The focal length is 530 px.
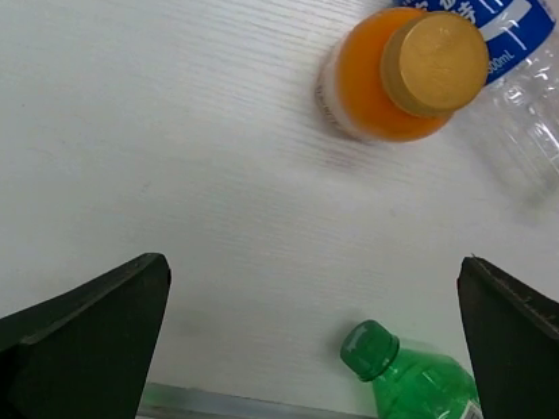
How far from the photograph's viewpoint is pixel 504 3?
250 millimetres

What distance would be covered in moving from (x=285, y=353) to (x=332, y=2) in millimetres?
212

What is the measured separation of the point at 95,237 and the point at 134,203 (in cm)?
2.9

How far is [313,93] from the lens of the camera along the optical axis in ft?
1.013

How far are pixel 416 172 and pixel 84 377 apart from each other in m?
0.253

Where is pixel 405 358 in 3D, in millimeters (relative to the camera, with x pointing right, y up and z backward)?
(73, -86, -299)

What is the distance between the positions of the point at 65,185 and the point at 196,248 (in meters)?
0.080

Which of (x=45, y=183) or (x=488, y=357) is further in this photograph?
(x=45, y=183)

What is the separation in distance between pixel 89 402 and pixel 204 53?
0.757 feet

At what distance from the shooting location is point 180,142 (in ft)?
1.009

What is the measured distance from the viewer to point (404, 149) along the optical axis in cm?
31.8

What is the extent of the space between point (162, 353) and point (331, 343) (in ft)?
0.335

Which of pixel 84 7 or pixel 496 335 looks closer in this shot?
pixel 496 335

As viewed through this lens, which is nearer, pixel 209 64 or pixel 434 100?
pixel 434 100

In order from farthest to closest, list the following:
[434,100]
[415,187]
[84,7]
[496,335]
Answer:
[415,187], [84,7], [434,100], [496,335]

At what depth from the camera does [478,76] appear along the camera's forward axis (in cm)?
19.9

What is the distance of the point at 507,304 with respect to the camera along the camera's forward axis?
0.104 m

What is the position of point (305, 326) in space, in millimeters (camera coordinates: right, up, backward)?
(17, -72, -328)

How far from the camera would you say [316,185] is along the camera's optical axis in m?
0.317

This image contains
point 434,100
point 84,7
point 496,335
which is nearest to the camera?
point 496,335

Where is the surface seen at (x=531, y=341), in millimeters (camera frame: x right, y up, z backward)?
(45, -24, -91)

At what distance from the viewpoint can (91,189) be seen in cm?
30.7

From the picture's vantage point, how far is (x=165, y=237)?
0.314m
